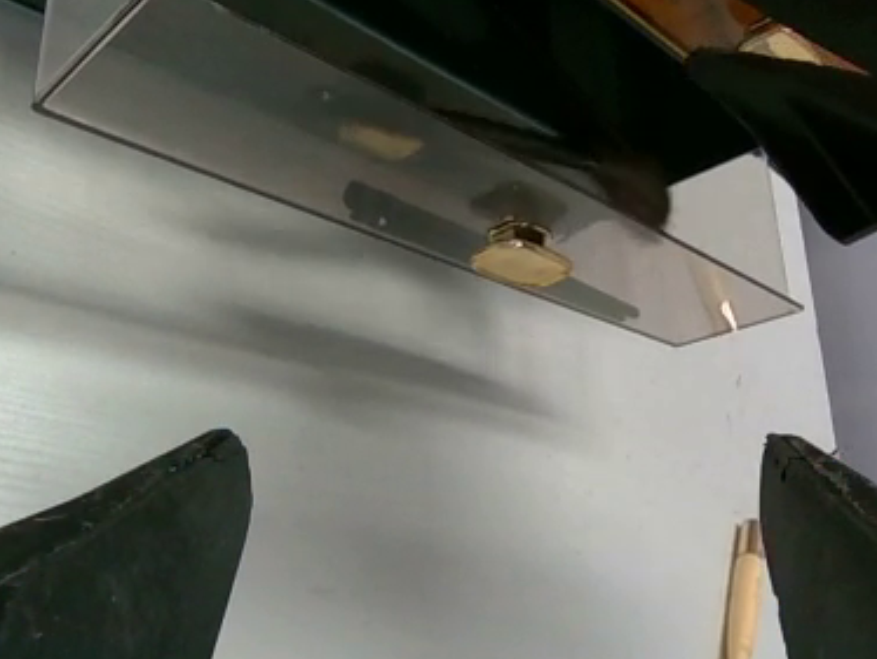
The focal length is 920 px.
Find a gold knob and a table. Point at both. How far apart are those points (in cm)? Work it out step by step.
Gold knob: pixel (519, 259), depth ~ 33.4 cm
Table: pixel (500, 465), depth ~ 48.1 cm
Gap across the image ~ 9.4 cm
Depth gap = 48.1 - 33.4 = 14.7 cm
Total distance = sqrt(gap across the image**2 + depth gap**2) = sqrt(9.4**2 + 14.7**2) = 17.4 cm
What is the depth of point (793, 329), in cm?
81.8
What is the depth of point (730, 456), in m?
0.67
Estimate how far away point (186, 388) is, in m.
0.36
